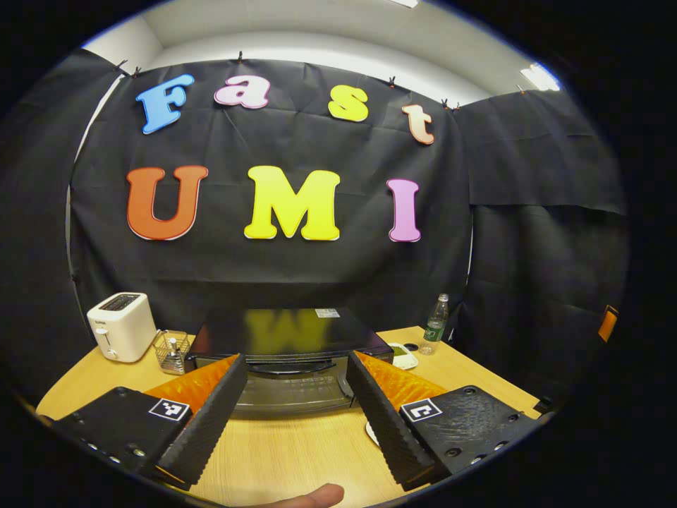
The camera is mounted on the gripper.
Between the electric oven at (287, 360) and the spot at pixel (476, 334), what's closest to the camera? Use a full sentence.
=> Looking at the electric oven at (287, 360) and the spot at pixel (476, 334), what sits nearer the lens is the electric oven at (287, 360).
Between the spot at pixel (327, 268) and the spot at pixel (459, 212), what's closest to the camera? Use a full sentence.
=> Looking at the spot at pixel (327, 268) and the spot at pixel (459, 212), what sits nearer the lens is the spot at pixel (327, 268).
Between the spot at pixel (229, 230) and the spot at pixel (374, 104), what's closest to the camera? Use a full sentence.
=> Looking at the spot at pixel (229, 230) and the spot at pixel (374, 104), what sits nearer the lens is the spot at pixel (229, 230).
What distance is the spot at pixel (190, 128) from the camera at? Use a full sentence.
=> In camera coordinates, the spot at pixel (190, 128) has a depth of 55.7 cm.
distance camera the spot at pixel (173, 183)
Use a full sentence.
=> From the look of it, the spot at pixel (173, 183) is 56.2 cm from the camera.
